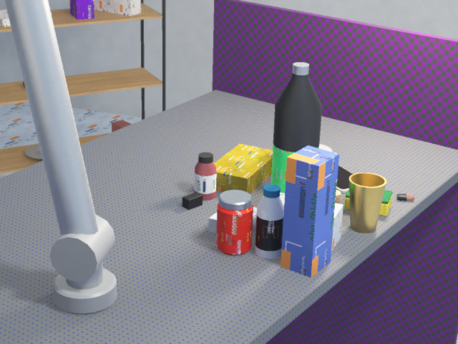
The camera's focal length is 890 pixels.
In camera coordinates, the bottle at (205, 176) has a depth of 1.78 m.
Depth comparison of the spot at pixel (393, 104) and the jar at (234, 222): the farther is the spot at pixel (393, 104).
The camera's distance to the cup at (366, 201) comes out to 1.66 m.
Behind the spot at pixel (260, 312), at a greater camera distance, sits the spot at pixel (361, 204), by 0.24 m.
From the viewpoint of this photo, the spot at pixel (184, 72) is 4.49 m away.
